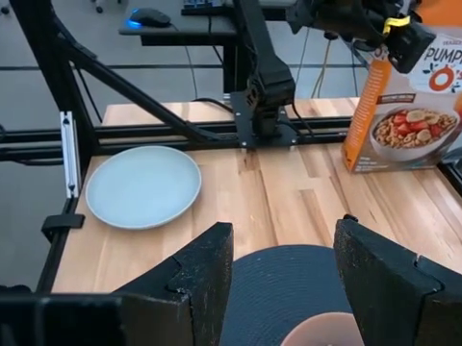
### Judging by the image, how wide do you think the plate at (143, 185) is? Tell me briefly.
Around 19.5 cm across.

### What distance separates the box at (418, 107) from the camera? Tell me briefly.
That's 52.9 cm.

